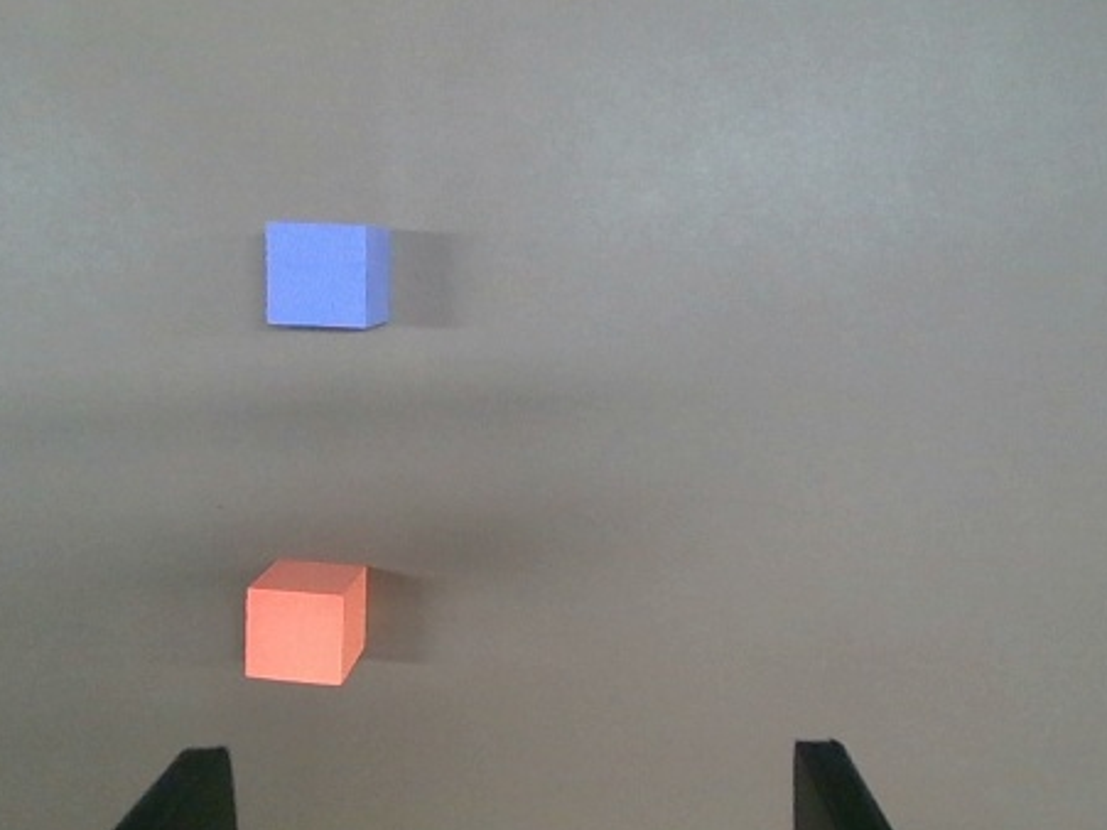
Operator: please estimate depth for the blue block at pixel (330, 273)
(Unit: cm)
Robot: About 55.2 cm from the camera.
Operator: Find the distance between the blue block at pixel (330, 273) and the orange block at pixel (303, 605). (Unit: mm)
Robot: About 206 mm.
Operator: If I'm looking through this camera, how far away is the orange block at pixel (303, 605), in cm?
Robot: Its depth is about 59.0 cm.
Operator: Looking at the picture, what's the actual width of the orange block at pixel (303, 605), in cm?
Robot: Around 7.5 cm, I'd say.
